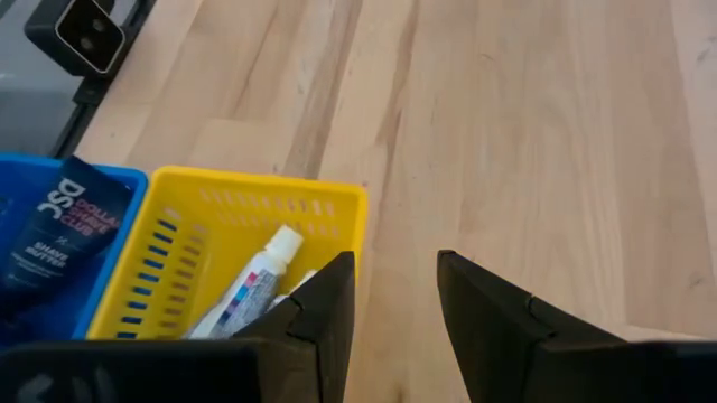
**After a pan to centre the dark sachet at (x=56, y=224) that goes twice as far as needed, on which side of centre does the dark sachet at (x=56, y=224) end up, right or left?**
Right.

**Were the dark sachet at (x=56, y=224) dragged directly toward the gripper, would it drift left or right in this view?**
Right.

